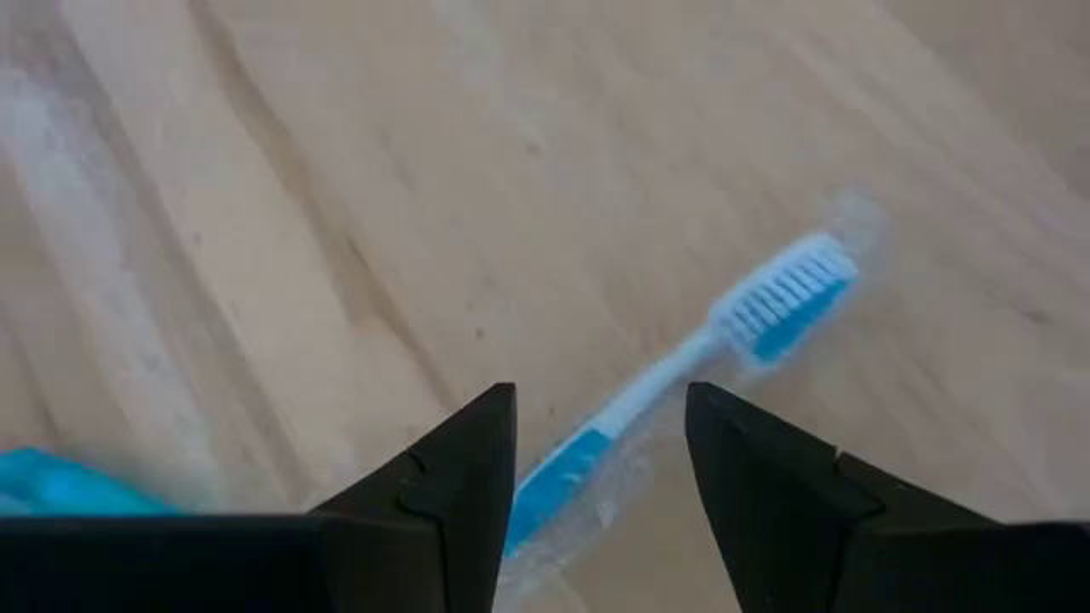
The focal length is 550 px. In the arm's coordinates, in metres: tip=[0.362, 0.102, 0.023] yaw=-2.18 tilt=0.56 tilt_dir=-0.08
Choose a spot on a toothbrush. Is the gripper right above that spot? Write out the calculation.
Toothbrush: at (767, 314)
Going straight down, the gripper lands at: (620, 397)
Offset right in the image ≈ 0.033 m
Offset up in the image ≈ 0.019 m
Image right, in the arm's axes = (cos(yaw), sin(yaw)) = (cos(-2.18), sin(-2.18)) = (-0.572, -0.820)
Image up, in the arm's axes = (-sin(yaw), cos(yaw)) = (0.820, -0.572)
Move = offset right × image right + offset up × image up = 0.033 × (-0.572, -0.820) + 0.019 × (0.820, -0.572) = (-0.003, -0.038) m
New position = tip + move = (0.362, 0.102) + (-0.003, -0.038) = (0.359, 0.064) m
Length of the move = √((-0.003)² + (-0.038)²) = 0.038 m
Lined up (within 0.02 m)? 0.038 ≥ 0.02, so no
